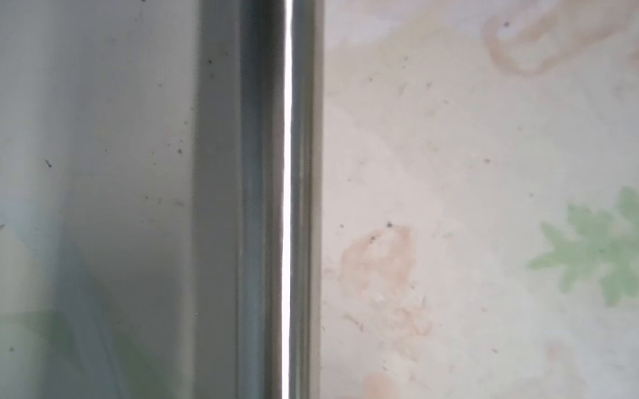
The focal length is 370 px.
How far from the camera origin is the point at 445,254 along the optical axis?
0.096 m

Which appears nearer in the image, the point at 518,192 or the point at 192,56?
the point at 518,192

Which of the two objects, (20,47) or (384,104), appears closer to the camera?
(384,104)

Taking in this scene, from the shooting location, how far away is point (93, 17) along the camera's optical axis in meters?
0.126

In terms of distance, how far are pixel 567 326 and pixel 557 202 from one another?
1.06 inches

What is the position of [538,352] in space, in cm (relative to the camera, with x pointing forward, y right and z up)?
(9.0, 5.1, -3.4)

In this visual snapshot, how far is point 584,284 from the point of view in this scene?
0.089m

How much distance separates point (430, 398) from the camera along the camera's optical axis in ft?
0.305

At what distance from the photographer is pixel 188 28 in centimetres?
11.7

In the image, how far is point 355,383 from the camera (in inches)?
3.81

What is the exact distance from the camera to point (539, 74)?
0.314 feet

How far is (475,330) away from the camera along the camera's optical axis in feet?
0.304

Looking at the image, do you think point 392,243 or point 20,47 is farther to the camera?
point 20,47

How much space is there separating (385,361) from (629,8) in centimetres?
9.0

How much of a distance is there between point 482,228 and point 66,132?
0.446ft

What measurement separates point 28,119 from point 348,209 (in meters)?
0.122

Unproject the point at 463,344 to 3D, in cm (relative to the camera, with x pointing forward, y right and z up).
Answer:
(9.3, 3.5, -3.5)

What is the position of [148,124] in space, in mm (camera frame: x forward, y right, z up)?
(118, -56, 22)

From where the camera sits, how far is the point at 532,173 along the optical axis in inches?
3.70

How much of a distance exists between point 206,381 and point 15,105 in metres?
0.119
